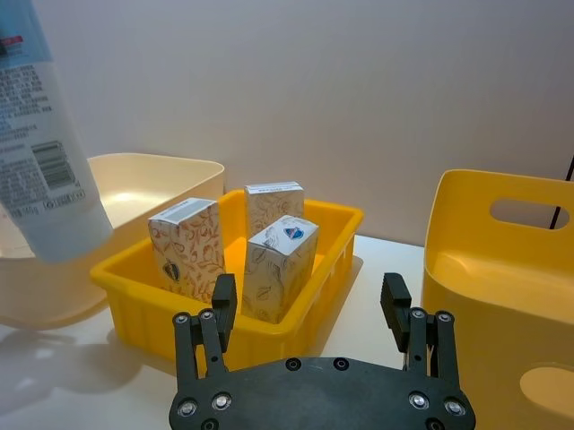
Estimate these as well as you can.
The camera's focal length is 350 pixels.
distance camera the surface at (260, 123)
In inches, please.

20.5 inches

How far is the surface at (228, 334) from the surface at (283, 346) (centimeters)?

9.3 centimeters

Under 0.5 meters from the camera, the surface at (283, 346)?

Yes

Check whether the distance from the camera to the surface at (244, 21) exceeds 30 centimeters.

Yes

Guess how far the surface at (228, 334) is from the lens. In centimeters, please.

15.3 centimeters

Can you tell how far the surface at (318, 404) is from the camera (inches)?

4.3 inches

